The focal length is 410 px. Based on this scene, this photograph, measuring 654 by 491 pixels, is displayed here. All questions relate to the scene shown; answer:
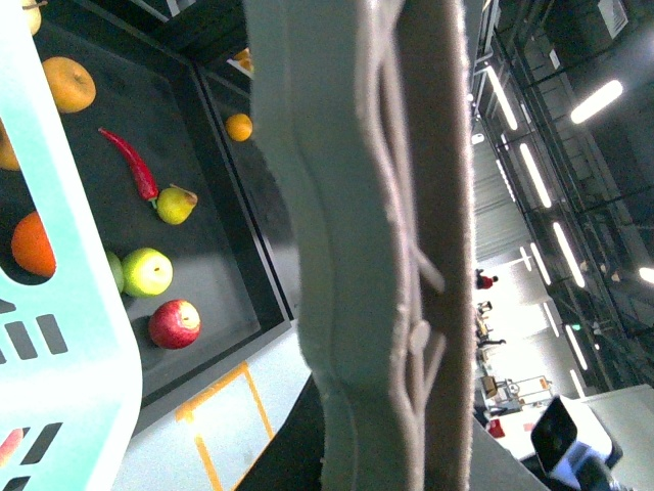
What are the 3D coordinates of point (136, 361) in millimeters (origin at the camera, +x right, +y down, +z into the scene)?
(-104, 61, 221)

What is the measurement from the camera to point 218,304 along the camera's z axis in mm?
852

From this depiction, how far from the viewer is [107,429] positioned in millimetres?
198

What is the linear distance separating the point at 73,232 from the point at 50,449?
10.6 cm

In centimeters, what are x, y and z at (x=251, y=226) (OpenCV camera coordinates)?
(-18.1, -5.6, 98.9)

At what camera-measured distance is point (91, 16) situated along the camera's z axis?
0.733 m

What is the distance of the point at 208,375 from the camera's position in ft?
2.221

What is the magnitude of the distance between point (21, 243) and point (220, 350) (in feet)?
1.363

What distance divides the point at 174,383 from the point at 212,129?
0.617 metres

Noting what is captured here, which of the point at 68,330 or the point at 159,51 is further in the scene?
the point at 159,51

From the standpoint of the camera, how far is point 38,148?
0.185m

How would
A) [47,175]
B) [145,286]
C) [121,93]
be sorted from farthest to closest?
[121,93] → [145,286] → [47,175]

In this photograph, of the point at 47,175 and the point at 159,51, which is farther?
the point at 159,51

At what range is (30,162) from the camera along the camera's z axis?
18.6 centimetres

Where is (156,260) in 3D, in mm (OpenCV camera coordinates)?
(-271, 17, 649)

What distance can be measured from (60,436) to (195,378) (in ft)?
1.535

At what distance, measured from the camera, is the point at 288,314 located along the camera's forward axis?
3.283 feet

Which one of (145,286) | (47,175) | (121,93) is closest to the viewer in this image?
(47,175)

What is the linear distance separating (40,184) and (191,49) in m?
0.964

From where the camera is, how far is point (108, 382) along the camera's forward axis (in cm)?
21.4

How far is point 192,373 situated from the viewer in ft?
2.243

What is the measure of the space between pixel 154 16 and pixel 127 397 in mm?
993

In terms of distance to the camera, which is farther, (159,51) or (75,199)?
(159,51)
